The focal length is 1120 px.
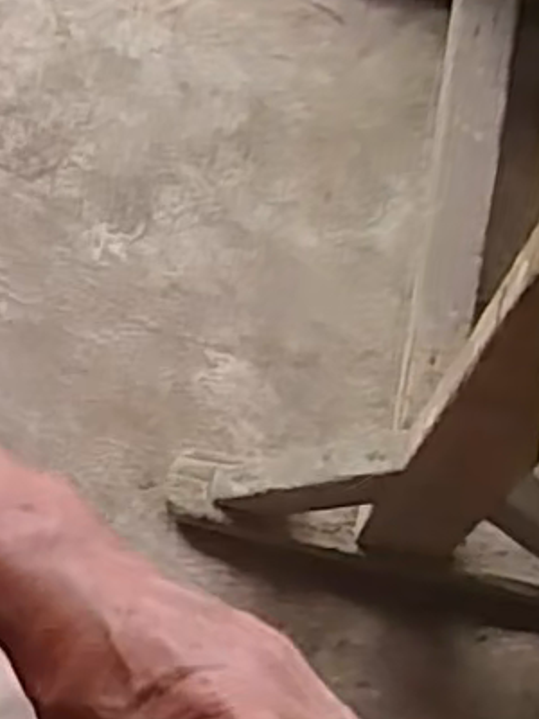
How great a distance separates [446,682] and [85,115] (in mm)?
867

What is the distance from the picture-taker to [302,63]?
5.370 feet

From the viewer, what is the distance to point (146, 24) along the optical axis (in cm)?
163.5

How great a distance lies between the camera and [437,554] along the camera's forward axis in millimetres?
1275

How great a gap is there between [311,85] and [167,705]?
54.87 inches

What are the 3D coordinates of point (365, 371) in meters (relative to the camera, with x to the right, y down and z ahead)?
(0.116, 0.017, 1.415)

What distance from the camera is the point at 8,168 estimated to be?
1.50 metres

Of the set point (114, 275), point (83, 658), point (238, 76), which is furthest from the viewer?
point (238, 76)

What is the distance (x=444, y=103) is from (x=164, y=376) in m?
0.55

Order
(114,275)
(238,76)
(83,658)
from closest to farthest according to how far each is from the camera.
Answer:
1. (83,658)
2. (114,275)
3. (238,76)

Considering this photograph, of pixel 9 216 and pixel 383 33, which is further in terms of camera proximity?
pixel 383 33

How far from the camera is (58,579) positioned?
350 mm

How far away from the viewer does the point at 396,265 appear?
4.874ft

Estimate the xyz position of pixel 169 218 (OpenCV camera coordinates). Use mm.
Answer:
(-134, -184, 1490)

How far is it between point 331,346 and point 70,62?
535mm

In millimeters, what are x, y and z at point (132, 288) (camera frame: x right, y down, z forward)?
(-178, -90, 1437)

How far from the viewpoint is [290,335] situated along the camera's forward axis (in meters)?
1.43

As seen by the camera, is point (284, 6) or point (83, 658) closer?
point (83, 658)

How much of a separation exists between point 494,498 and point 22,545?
78.7 cm

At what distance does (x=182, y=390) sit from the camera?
138.2cm

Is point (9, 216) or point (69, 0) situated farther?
point (69, 0)

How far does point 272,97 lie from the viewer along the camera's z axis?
5.270 feet

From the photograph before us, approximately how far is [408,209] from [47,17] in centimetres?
58.2
